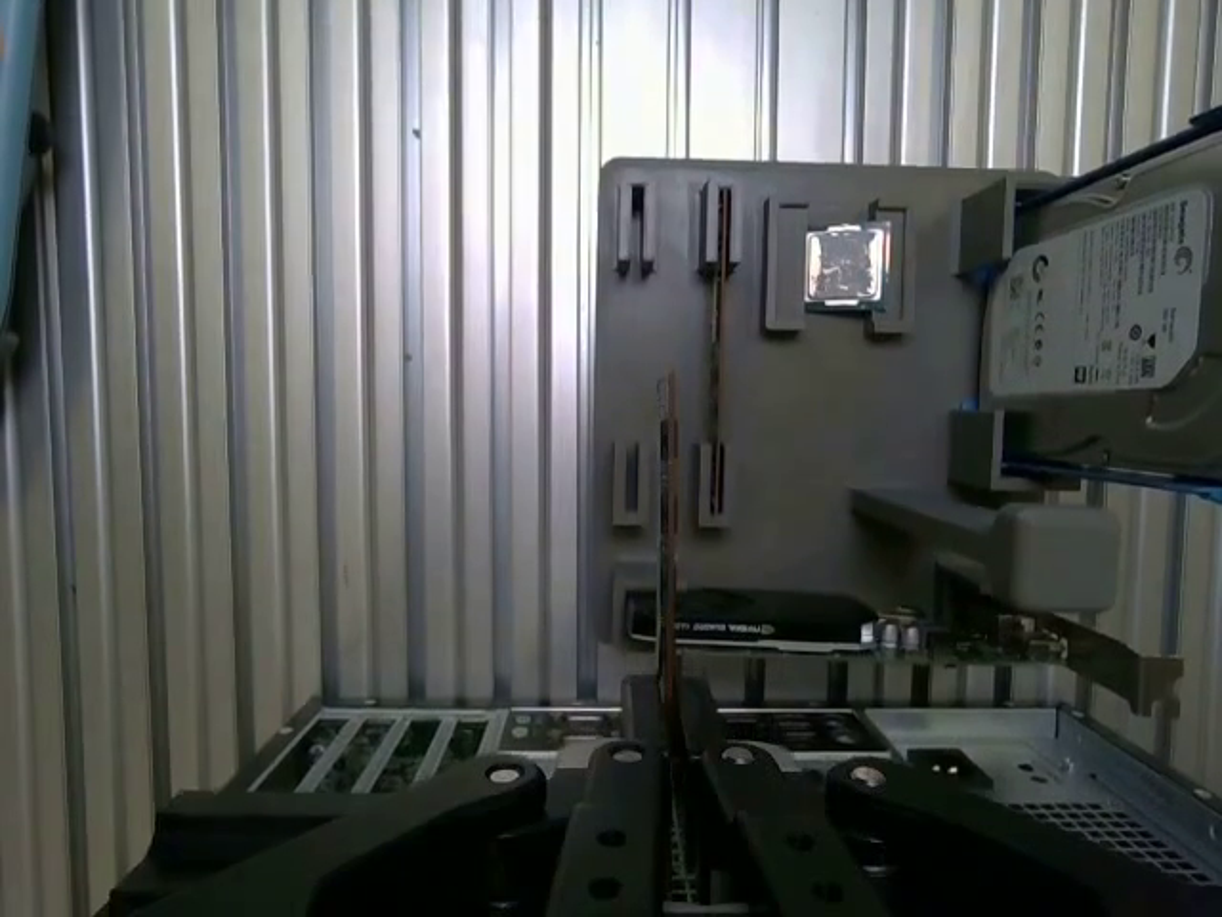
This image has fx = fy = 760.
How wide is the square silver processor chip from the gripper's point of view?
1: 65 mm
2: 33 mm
2: 33 mm
